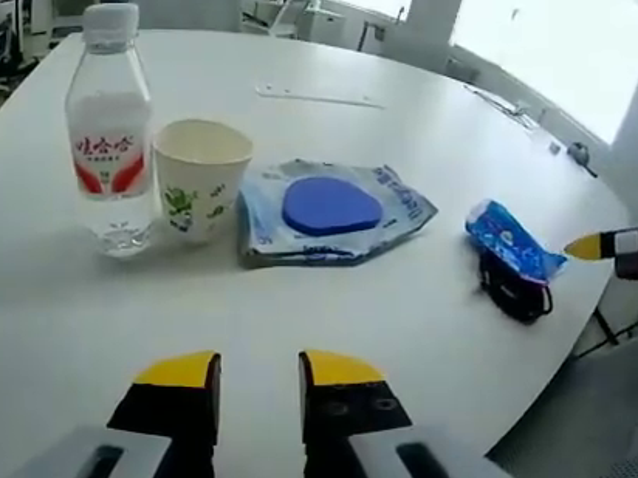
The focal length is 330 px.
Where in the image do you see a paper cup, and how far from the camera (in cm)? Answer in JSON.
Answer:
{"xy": [202, 175], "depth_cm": 19.8}

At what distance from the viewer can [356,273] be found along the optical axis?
280 mm

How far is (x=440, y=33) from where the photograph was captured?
8.105 feet

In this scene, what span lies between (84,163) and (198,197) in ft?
0.271

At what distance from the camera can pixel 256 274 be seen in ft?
0.811

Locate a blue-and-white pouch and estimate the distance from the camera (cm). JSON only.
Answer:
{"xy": [332, 209], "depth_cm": 31.4}

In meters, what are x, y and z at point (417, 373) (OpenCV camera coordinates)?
(0.077, 0.101, 0.224)

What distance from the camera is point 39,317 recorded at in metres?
0.154

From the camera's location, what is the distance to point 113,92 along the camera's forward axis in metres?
0.136

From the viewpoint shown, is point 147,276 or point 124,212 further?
point 147,276

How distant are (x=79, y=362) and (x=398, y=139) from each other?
21.17 inches

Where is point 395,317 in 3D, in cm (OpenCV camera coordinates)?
(6.4, 6.4, 25.7)

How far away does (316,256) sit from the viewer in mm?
270

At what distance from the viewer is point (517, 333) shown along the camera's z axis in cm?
28.4

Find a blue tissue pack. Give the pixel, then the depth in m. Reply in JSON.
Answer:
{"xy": [510, 237], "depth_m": 0.355}

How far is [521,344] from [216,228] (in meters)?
0.314

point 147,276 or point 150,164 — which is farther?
point 147,276

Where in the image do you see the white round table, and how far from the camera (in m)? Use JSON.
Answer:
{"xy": [34, 307], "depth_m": 0.157}

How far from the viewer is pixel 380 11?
10.205 ft

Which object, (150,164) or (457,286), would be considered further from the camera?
(457,286)

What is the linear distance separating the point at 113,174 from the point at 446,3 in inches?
129.31

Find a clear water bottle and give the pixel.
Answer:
(110, 129)
